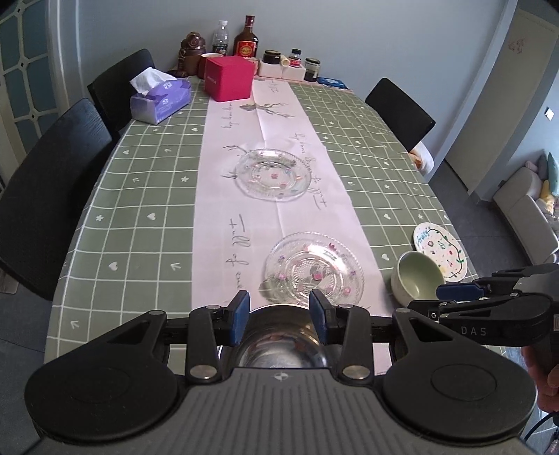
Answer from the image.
- What's the distance from my viewpoint to the surface at (272, 206), in cm?
= 46.1
- Find the depth of the surface at (471, 190). Answer in cm.
= 214.3
- Compared with the surface at (403, 305), is the surface at (481, 137) farther from the camera?
= Yes
- What's the distance from my viewpoint to the surface at (322, 303), in cm?
= 11.8
- How far from the camera would you say the surface at (266, 277) is, in cm?
= 37.0
- how far the surface at (272, 206) from the surface at (322, 303)
Answer in cm.
= 35.4
- please estimate depth for the surface at (76, 234)
Answer in cm.
= 33.7
